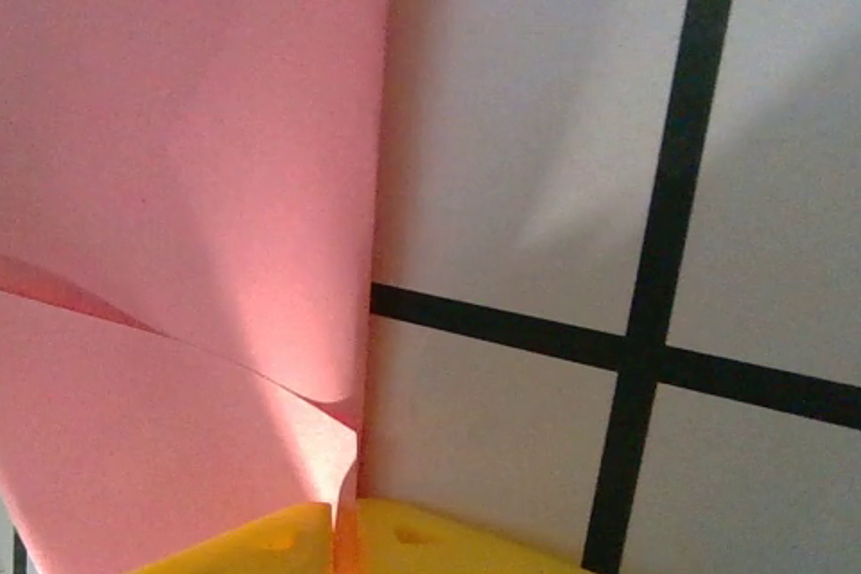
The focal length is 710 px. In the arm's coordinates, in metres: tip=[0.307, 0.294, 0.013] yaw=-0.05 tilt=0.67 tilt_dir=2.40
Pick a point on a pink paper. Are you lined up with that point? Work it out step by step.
Pink paper: at (126, 243)
Going straight down, the gripper lands at: (351, 532)
Error right in the picture ≈ -0.036 m
Error up in the picture ≈ 0.039 m
Picture right, in the arm's axes = (cos(yaw), sin(yaw)) = (cos(-0.05), sin(-0.05)) = (0.999, -0.050)
Picture up, in the arm's axes = (-sin(yaw), cos(yaw)) = (0.050, 0.999)
Move = error right × picture right + error up × picture up = -0.036 × (0.999, -0.050) + 0.039 × (0.050, 0.999) = (-0.034, 0.041) m
Target = tip + move = (0.307, 0.294) + (-0.034, 0.041) = (0.273, 0.335) m
Distance to move = √((-0.034)² + 0.041²) = 0.053 m
Lined up (within 0.02 m)? 0.053 ≥ 0.02, so no
